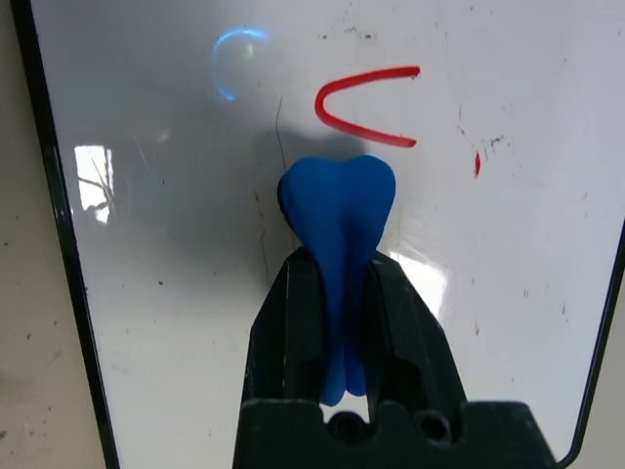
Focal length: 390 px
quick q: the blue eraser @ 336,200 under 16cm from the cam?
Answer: yep
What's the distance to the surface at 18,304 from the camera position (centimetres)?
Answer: Its depth is about 11.9cm.
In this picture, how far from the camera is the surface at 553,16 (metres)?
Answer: Depth: 0.124m.
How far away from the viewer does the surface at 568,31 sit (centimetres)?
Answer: It's about 12.6cm away.
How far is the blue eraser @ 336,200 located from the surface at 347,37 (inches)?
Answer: I get 2.1in.
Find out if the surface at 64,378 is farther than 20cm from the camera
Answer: nope
